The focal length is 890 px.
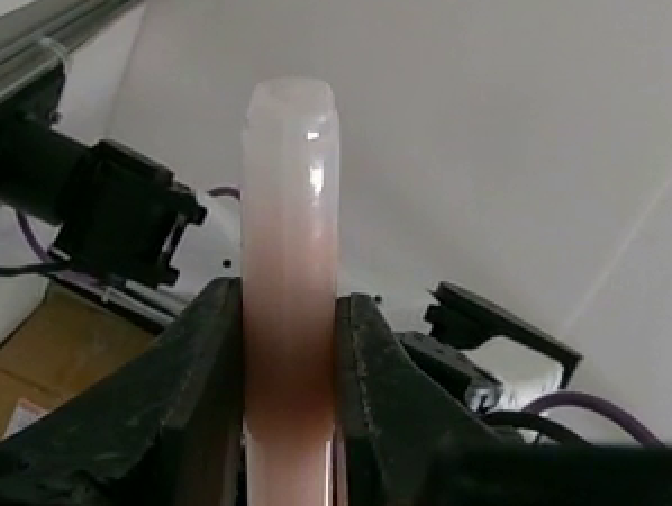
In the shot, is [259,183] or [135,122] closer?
[259,183]

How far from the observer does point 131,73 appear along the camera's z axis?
0.891 m

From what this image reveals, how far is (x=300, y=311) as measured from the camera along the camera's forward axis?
134 mm

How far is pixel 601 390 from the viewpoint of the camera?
0.961m

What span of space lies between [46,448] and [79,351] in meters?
0.925

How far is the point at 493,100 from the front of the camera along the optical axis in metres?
0.844

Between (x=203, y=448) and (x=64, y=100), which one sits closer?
(x=203, y=448)

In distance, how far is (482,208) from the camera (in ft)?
2.934

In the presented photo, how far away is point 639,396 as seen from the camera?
959 millimetres

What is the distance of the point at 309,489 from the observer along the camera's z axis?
146 millimetres

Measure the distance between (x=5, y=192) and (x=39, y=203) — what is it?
0.026 meters

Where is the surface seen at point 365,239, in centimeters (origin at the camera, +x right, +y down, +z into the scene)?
(3.0, -1.5, 93.0)

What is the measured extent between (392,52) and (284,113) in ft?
2.424

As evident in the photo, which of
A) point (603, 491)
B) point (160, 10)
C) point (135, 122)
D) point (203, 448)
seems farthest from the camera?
point (135, 122)

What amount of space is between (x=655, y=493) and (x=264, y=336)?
105mm

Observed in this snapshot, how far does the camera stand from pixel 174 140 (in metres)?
0.916

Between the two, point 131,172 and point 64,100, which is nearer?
point 131,172

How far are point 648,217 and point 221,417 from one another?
830 millimetres

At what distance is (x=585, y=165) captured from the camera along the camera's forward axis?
858 mm

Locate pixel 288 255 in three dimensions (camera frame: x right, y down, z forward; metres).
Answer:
(-0.007, 0.000, 0.130)

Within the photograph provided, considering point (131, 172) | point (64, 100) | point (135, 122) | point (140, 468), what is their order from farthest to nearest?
point (135, 122)
point (64, 100)
point (131, 172)
point (140, 468)

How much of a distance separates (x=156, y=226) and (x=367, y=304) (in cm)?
47.7

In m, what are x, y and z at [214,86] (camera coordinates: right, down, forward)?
(-0.123, -0.168, 0.883)
